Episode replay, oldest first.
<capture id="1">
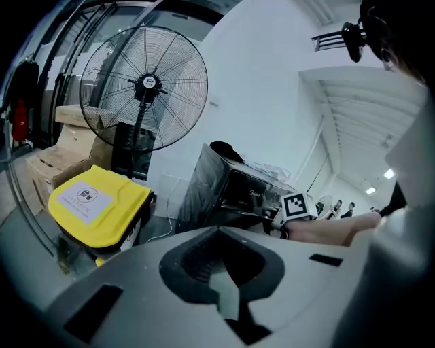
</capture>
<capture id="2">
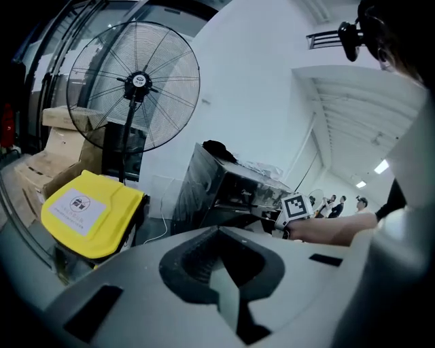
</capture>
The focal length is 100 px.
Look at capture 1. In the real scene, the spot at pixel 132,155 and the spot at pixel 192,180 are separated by 44.5 cm, point to point.
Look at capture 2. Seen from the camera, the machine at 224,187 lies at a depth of 31.2 cm.
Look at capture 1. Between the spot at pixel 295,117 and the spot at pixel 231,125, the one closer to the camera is the spot at pixel 231,125.
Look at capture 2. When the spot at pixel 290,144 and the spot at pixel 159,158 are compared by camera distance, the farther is the spot at pixel 290,144.
